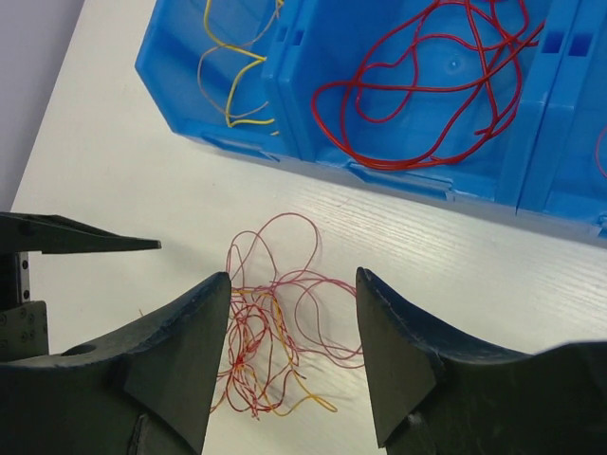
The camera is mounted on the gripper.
How far forward along the gripper's axis does the blue plastic bin @ (x=580, y=92) sit relative to the gripper's fingertips? Use millimeters.
Answer: 68 mm.
How far laterally do the gripper fingers have to travel to be aligned with the blue plastic bin @ (x=580, y=92)? Use millimeters.
Answer: 125 mm right.
